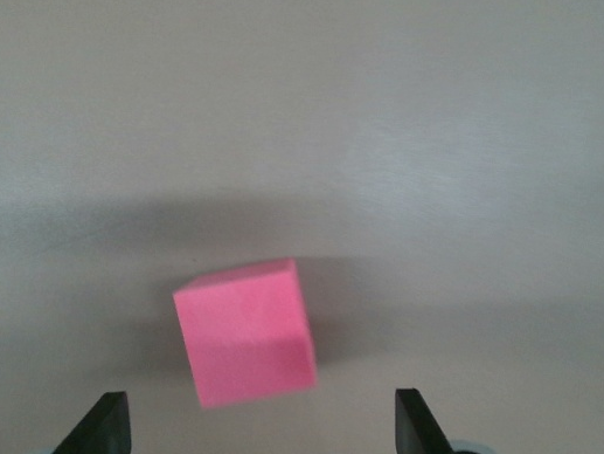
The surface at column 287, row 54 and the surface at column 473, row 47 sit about 10.8 centimetres from each other.
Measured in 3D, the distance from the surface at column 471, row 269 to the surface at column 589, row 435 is 12.6 centimetres.
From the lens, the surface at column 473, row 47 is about 26.4 centimetres away.
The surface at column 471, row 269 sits 27.1 centimetres from the camera.
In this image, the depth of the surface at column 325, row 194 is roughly 27.0 centimetres.
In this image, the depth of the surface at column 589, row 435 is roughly 27.5 centimetres.
